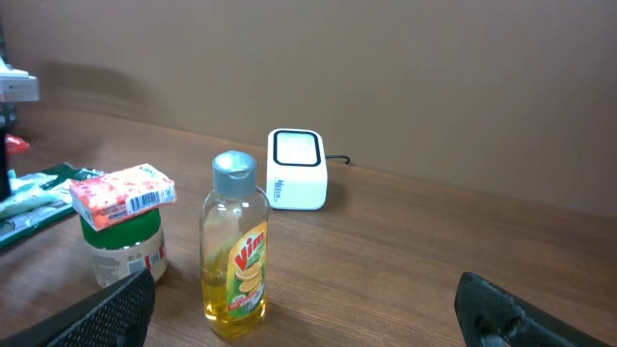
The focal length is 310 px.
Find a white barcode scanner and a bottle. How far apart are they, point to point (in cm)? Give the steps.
White barcode scanner: pixel (296, 184), depth ≈ 45.4 cm
Bottle: pixel (236, 206), depth ≈ 22.7 cm
Gap in the image plane ≈ 3.8 cm
Depth gap = 45.4 − 22.7 = 22.7 cm
Total distance = √(gap in the image plane² + depth gap²) = √(3.8² + 22.7²) = 23.0 cm
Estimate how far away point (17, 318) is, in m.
0.27
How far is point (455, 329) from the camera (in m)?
0.30
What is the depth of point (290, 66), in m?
0.60
